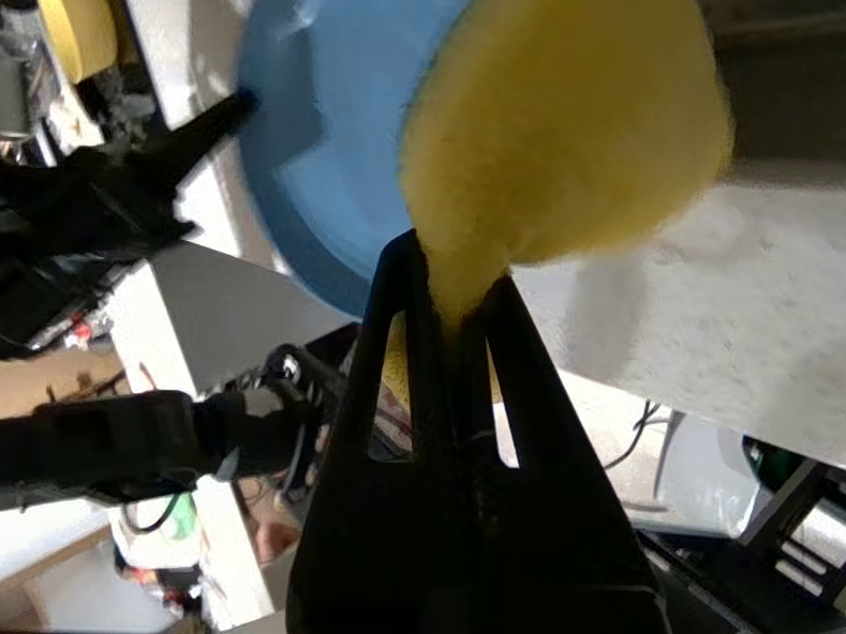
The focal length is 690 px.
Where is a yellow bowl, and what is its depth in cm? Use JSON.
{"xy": [73, 2], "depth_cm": 69.7}
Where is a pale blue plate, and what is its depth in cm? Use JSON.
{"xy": [321, 187], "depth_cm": 42.0}
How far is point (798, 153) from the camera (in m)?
0.212
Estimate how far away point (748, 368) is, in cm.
24.5
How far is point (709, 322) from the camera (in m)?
0.252
